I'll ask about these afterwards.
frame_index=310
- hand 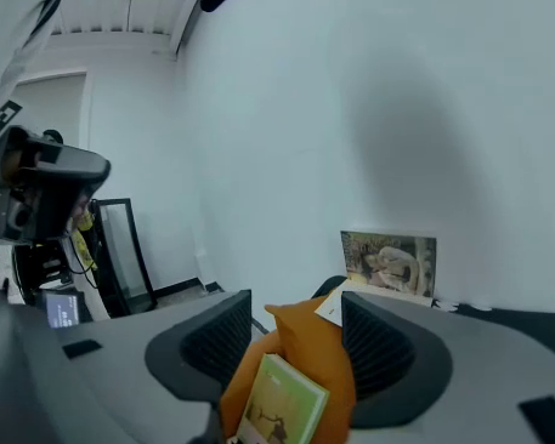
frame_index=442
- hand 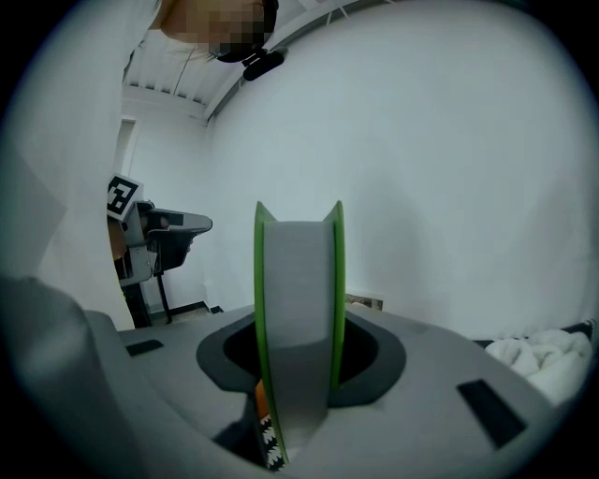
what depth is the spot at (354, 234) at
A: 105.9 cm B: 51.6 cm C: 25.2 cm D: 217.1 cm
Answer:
B
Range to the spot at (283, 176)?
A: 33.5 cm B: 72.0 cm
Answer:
B
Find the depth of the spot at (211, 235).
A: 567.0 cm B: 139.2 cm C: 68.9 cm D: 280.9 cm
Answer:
B
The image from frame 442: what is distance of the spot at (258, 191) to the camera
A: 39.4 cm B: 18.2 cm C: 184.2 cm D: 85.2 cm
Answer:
D
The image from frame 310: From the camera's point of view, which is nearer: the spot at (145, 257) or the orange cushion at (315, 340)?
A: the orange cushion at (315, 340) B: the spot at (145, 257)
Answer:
A
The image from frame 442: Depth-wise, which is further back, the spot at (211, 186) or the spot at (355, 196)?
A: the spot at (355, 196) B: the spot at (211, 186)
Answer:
B
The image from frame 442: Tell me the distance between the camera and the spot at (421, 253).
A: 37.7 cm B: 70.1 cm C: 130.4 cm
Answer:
A
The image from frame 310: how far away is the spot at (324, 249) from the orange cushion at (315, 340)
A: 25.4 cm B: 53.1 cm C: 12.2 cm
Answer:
A
